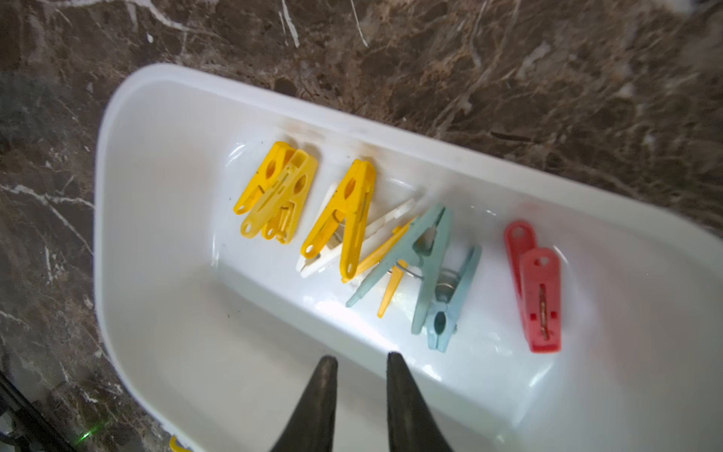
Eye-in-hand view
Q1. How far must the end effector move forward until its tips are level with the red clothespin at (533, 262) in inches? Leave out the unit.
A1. 0.7

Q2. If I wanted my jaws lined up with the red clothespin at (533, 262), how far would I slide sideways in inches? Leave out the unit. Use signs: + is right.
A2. 2.6

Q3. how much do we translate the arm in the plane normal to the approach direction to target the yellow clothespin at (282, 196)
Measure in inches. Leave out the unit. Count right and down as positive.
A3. -1.7, -1.5

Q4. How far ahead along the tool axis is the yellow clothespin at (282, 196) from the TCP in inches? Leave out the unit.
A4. 2.7

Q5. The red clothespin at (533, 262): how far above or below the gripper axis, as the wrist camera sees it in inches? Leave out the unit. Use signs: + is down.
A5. -1.3

